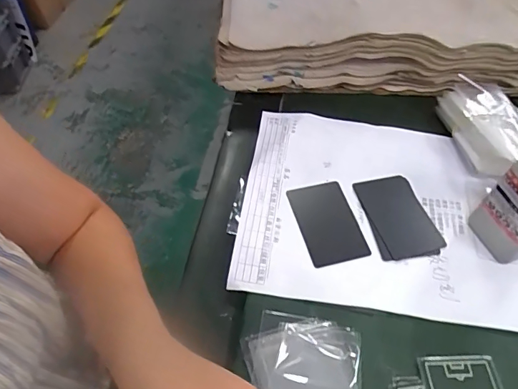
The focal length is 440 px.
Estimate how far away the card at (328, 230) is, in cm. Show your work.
Edge pixels: (314, 185), (344, 262)
Actual size ≈ 7.7 cm
Size in pixels = √((344 - 314)² + (262 - 185)²) = 83 px
Depth = focal length · actual size / size in pixels = 440 · 7.7 / 83 = 40.8 cm
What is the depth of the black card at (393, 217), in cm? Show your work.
Edge pixels: (374, 179), (422, 256)
Actual size ≈ 8.6 cm
Size in pixels = √((422 - 374)² + (256 - 179)²) = 91 px
Depth = focal length · actual size / size in pixels = 440 · 8.6 / 91 = 41.6 cm
